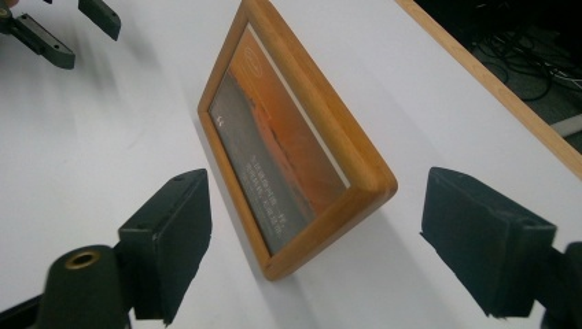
- The point at column 282, row 263 and the point at column 165, row 102: which of them is farther from the lens?
- The point at column 165, row 102
- distance from camera to the point at column 74, row 126 (cm)?
- 27.1 cm
- What's the camera depth reading for the point at column 172, row 40 (cm)?
- 34.3 cm
- What is the distance between the camera and the point at column 294, row 44 (cm)?
- 18.2 cm
- For this image, determine the depth of the point at column 107, row 100. Use cm.
- 29.0 cm
- Tell me the distance from the camera to the point at column 434, row 145. Use cm.
- 31.1 cm
- How far are the point at column 74, row 126 and the point at column 172, row 40 from each other (cm)?
- 14.4 cm
- Estimate how far the point at column 434, row 145 lies from the point at column 282, row 263 in the physical scene. Use cm.
- 21.1 cm
